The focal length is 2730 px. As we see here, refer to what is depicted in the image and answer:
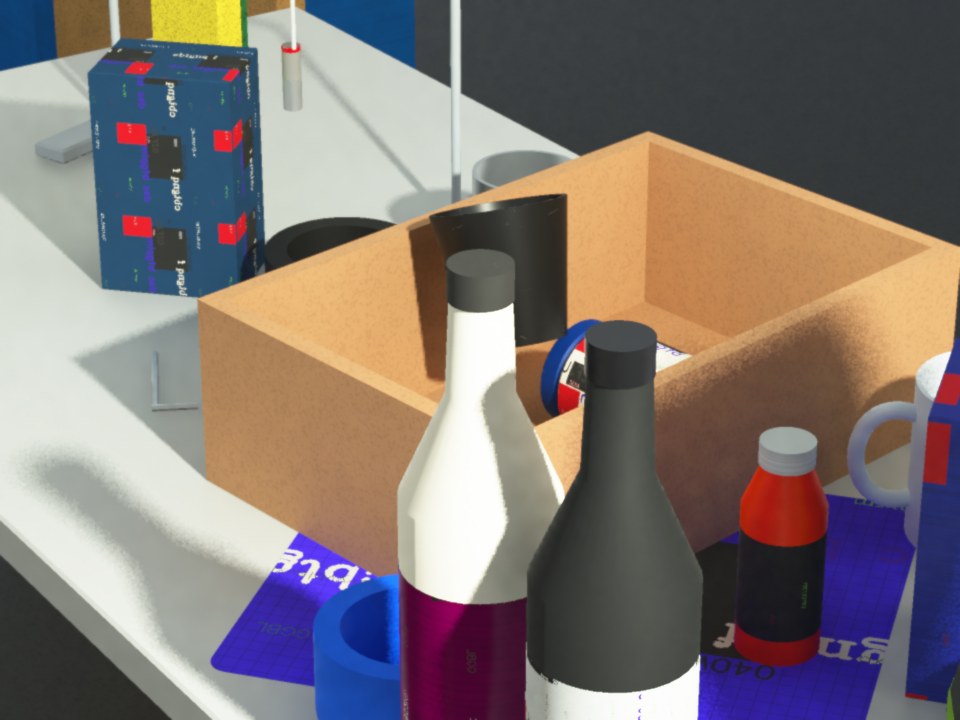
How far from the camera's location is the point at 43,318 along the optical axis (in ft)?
6.032

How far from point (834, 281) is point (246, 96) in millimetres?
417

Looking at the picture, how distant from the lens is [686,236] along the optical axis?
1.804 m

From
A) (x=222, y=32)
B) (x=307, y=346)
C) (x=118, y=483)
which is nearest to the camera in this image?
(x=307, y=346)

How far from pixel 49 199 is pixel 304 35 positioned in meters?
0.394

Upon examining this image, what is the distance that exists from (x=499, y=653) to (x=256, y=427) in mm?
379

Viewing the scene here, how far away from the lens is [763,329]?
1.548m

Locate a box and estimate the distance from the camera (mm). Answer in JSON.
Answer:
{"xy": [177, 166], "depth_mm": 1826}

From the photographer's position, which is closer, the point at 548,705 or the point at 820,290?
the point at 548,705

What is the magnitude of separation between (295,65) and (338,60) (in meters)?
0.279

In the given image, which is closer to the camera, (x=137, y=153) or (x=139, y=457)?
(x=139, y=457)

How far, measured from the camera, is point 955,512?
1.373 metres

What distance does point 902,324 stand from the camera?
1.632 metres

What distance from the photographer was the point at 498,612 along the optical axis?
1.230m

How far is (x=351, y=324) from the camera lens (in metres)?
1.663

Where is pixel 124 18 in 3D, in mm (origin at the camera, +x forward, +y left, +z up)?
(3205, 417, 401)

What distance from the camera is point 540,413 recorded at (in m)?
1.708

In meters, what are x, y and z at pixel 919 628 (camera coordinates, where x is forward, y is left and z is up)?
(1.408, -0.227, -0.138)
